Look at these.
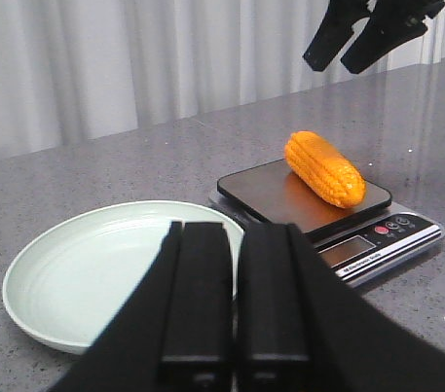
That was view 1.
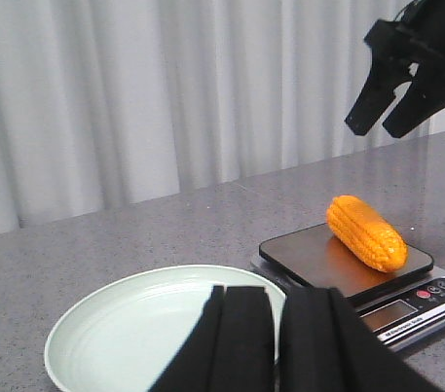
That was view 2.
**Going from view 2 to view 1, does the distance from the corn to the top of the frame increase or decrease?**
decrease

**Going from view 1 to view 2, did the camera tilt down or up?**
up

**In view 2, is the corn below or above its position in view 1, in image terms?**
below

